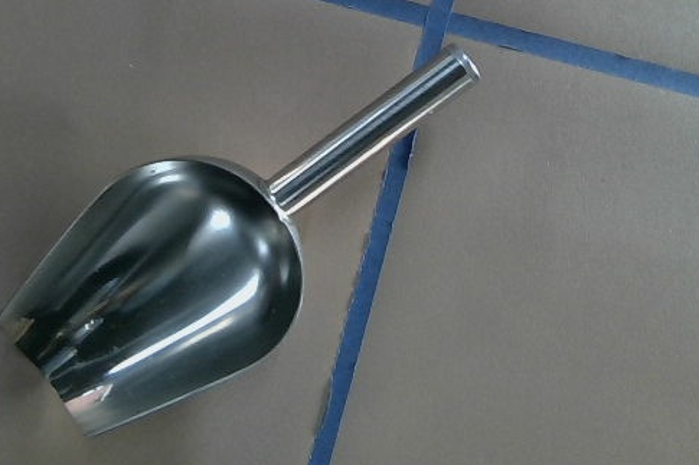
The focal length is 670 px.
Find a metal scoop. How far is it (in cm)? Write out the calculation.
Location: (169, 288)
Endpoints: (49, 381), (460, 51)
Size in pixels = √((460 - 49)² + (381 - 51)²) = 527 px
Real size ≈ 23.8 cm
Depth = focal length × real size / size in pixels = 670 × 23.8 / 527 = 30.3 cm
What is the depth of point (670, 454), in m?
0.322
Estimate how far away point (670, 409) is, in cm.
32.1
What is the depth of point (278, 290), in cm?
28.3
